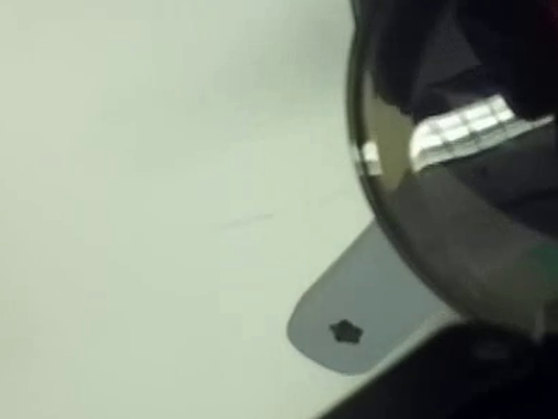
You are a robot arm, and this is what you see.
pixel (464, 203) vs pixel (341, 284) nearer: pixel (464, 203)
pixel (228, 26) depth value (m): 0.30
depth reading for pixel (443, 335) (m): 0.12
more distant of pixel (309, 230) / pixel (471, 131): pixel (309, 230)
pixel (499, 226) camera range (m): 0.18
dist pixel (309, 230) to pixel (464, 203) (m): 0.17
